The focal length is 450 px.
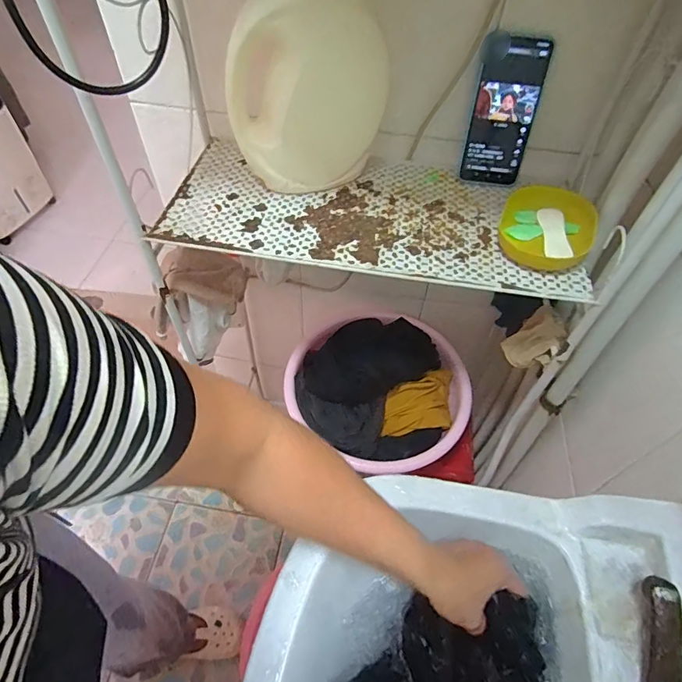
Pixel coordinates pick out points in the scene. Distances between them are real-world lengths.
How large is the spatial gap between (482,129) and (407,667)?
630 millimetres

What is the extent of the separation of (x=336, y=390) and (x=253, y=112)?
458mm

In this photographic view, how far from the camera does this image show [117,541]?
1.246m

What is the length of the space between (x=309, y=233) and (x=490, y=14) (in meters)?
0.334

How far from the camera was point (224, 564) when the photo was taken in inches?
46.45

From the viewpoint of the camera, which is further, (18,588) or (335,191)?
(335,191)

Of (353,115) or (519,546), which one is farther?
(353,115)

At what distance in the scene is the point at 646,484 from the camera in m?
0.527

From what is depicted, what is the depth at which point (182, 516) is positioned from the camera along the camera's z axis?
1.272 metres

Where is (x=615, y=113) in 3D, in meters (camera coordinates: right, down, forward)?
(0.357, -0.296, 0.587)

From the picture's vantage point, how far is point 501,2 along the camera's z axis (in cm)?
53.1

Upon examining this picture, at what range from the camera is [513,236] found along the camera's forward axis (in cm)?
56.7

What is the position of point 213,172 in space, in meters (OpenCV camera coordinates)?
(-0.181, -0.240, 0.641)

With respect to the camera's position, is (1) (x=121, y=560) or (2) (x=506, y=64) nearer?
(2) (x=506, y=64)

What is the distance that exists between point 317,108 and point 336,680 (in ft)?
1.994

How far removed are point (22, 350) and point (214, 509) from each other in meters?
1.254

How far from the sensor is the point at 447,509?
0.475 m

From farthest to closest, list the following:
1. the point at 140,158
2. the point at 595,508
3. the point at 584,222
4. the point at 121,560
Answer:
the point at 121,560, the point at 140,158, the point at 584,222, the point at 595,508

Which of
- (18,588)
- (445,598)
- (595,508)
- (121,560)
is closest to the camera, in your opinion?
(18,588)

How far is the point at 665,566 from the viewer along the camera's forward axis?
43.3cm

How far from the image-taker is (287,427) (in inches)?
12.74

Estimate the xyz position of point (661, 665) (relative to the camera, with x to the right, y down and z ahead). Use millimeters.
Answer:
(270, 274, 381)

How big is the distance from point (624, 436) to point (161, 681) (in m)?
1.126
